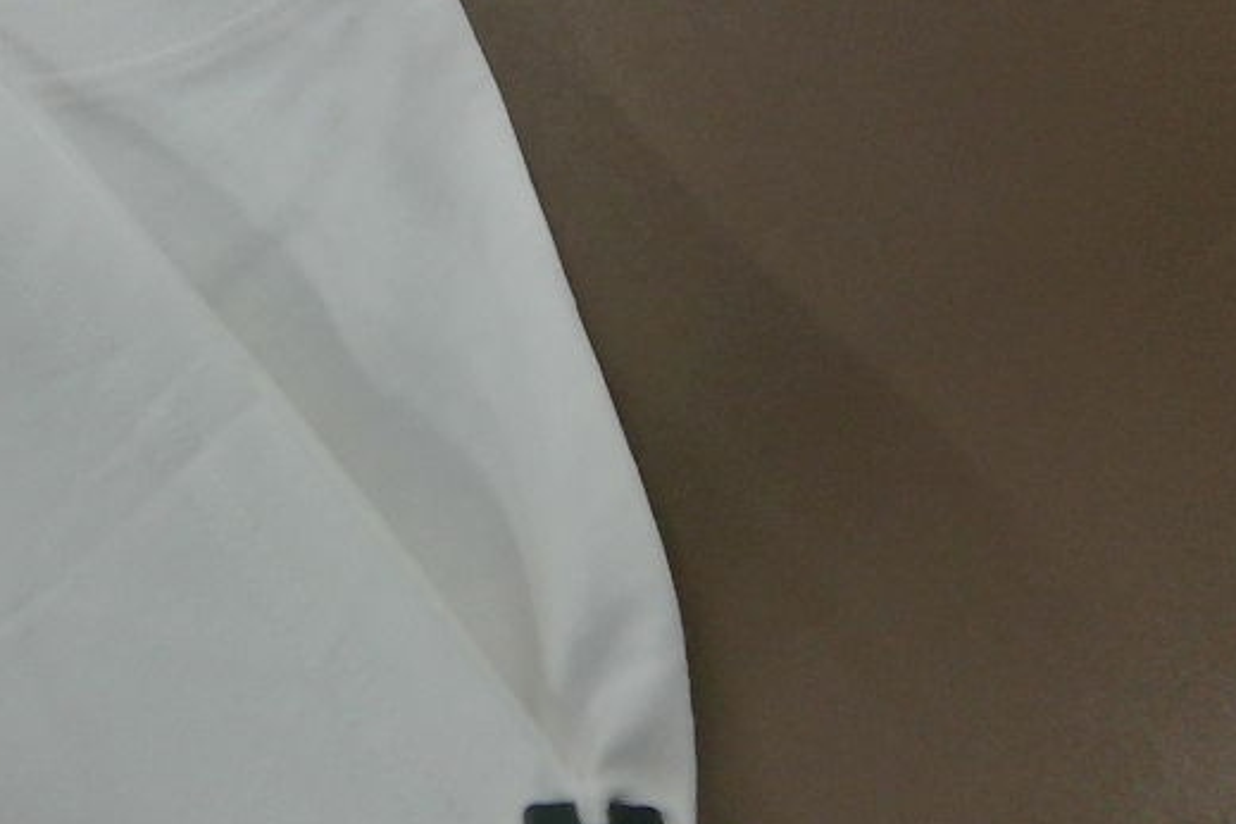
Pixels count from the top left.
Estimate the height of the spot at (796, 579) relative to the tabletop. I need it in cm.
0.0
